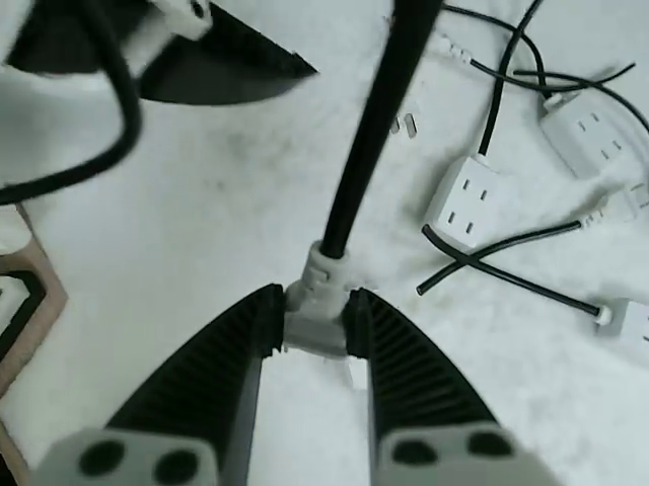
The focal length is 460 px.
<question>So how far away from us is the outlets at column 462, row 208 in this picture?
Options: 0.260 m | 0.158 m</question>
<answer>0.260 m</answer>
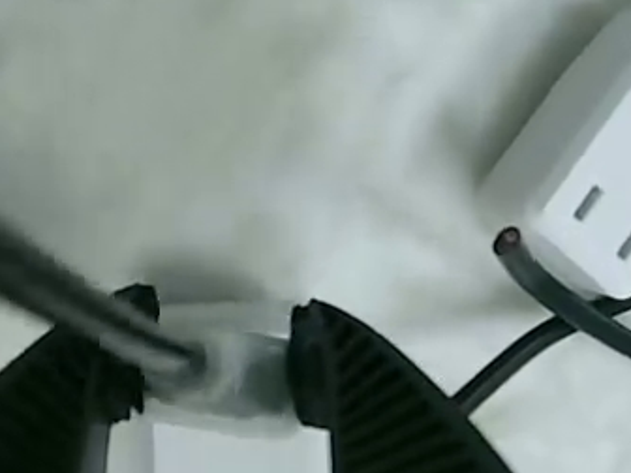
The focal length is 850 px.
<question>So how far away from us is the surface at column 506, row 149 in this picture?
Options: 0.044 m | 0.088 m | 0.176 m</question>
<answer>0.176 m</answer>
